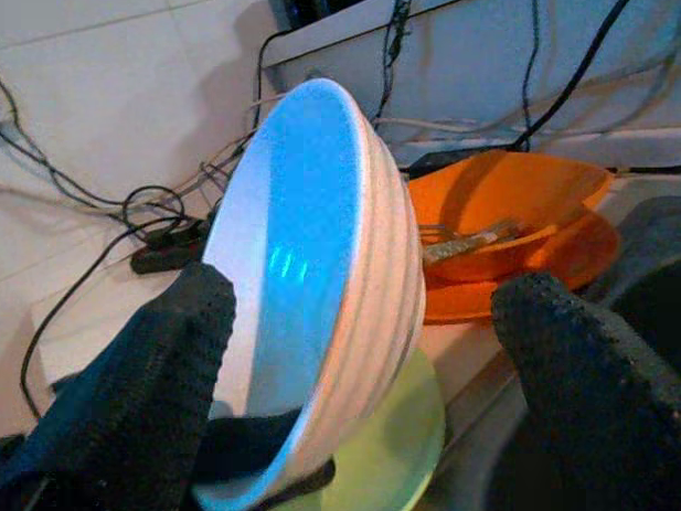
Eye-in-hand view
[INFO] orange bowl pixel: (x=499, y=205)
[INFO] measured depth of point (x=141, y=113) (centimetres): 72.2
